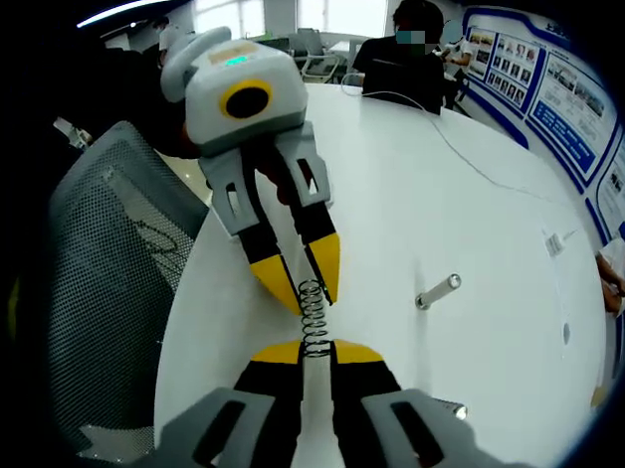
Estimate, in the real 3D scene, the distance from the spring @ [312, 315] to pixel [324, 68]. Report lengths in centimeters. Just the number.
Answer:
239.4
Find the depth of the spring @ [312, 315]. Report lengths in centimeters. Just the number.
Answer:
13.2
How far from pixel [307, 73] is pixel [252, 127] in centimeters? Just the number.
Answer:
220.7
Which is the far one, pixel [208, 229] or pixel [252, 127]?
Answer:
pixel [208, 229]
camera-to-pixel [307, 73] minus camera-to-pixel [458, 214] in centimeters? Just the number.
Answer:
142.6
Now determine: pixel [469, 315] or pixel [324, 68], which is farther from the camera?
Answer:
pixel [324, 68]
